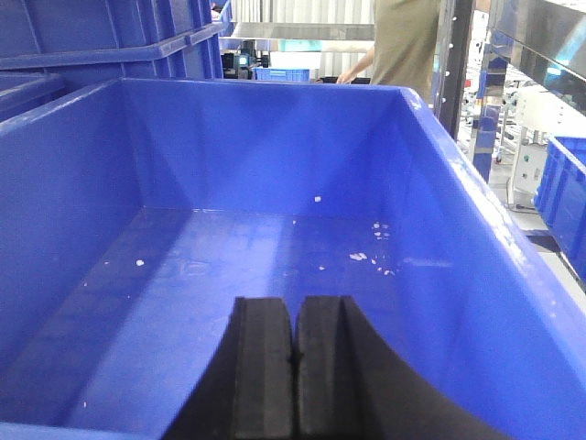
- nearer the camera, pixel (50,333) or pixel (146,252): pixel (50,333)
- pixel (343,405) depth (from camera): 3.1 inches
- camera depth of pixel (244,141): 21.6 inches
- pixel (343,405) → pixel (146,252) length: 17.8 inches
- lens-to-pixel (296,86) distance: 20.4 inches
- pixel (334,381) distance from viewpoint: 3.3 inches
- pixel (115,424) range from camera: 12.3 inches
